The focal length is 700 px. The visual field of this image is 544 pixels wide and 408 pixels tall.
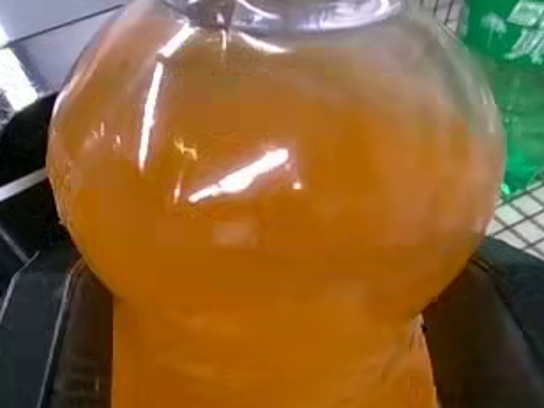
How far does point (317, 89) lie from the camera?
0.225 feet

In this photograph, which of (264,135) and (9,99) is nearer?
(264,135)

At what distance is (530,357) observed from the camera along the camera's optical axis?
0.068 meters

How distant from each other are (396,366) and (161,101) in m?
0.047

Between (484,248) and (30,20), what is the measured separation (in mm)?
68

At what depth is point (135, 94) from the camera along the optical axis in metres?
0.071

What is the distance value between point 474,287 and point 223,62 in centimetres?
3.9

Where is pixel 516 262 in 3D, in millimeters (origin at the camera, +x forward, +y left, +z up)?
(81, -27, -7)

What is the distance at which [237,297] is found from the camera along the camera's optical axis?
72 mm

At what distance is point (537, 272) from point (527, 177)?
261 mm

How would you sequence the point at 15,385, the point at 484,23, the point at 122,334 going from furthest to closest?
the point at 484,23 > the point at 122,334 > the point at 15,385

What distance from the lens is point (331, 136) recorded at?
0.068 m

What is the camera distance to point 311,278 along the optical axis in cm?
7.1

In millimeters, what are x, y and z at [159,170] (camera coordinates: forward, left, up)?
(69, 11, 3)

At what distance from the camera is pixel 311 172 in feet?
0.222

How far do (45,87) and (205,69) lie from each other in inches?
1.37

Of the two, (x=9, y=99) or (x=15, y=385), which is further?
(x=9, y=99)

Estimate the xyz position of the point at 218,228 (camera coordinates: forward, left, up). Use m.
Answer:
(0.068, 0.005, -0.002)

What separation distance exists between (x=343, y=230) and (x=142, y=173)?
0.021m

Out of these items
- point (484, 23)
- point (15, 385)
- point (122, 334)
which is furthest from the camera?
point (484, 23)

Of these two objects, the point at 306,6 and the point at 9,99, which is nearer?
the point at 306,6

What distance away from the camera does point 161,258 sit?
0.231 feet

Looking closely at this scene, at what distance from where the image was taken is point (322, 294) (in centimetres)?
7.2
